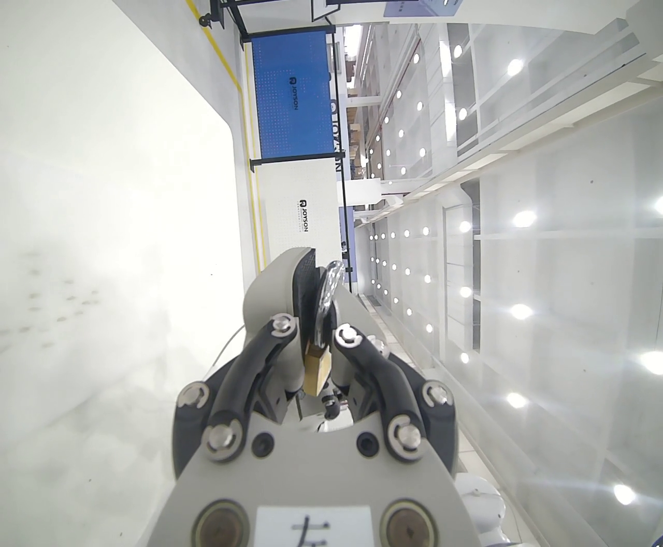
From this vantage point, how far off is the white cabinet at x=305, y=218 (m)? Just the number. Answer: 2.78
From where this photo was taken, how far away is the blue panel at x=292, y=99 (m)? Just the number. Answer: 2.58
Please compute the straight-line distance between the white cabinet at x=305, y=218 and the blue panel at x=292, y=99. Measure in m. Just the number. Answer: 1.26
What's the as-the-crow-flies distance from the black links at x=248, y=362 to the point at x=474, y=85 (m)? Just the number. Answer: 5.60
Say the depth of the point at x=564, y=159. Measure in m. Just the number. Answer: 3.03
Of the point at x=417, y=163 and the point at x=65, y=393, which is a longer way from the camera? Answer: point at x=417, y=163
